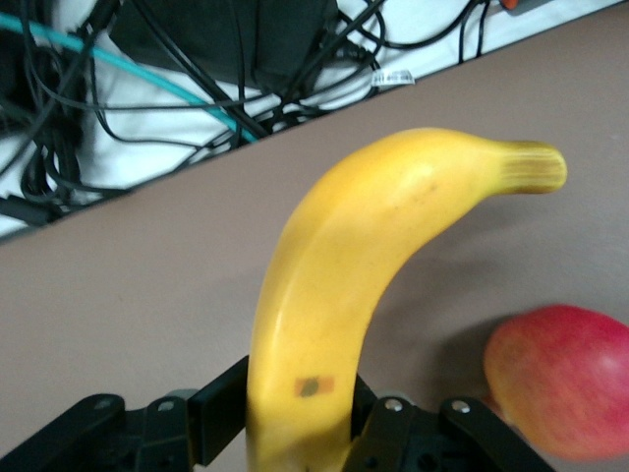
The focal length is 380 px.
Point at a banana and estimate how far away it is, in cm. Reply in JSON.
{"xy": [394, 194], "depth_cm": 10.6}
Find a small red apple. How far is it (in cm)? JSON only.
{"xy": [555, 361], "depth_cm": 17.4}
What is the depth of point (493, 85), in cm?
27.3
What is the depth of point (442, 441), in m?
0.10
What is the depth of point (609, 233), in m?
0.24
